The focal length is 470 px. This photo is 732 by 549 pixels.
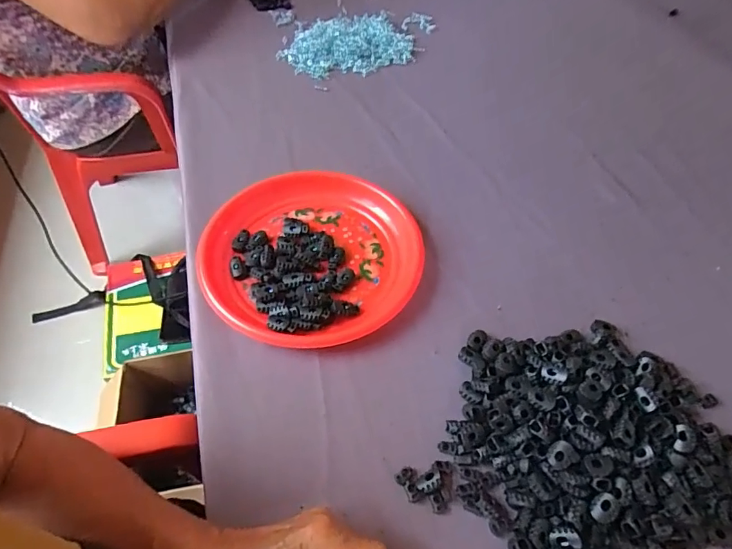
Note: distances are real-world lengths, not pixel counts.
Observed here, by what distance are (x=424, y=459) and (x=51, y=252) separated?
40.97 inches

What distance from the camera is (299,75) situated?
0.737 meters

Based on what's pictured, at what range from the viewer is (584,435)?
37.0 cm

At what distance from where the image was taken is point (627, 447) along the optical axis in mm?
366

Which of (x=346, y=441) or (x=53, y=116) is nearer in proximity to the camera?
(x=346, y=441)

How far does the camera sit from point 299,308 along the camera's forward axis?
0.456 metres

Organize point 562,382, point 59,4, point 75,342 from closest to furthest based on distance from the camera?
point 562,382, point 59,4, point 75,342

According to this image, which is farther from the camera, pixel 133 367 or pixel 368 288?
pixel 133 367

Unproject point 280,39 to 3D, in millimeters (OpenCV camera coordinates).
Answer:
(-146, -402, 805)

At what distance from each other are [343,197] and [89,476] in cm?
36.0

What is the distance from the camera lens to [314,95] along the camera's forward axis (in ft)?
2.327

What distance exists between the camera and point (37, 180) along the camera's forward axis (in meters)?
0.986

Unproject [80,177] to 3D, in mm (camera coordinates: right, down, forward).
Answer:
(-610, -208, 1007)

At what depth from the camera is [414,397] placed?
0.420 meters

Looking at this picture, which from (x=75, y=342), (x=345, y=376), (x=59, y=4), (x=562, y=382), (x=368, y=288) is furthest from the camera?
(x=75, y=342)

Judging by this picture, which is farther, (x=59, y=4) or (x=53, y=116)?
(x=53, y=116)

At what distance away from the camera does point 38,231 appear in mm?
1051

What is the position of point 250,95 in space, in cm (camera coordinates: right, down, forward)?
(-17.6, -27.2, 71.6)

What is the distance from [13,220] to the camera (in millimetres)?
1032

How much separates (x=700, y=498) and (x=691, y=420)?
0.205ft

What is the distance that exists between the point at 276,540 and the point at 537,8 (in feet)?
3.106

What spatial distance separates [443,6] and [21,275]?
42.56 inches
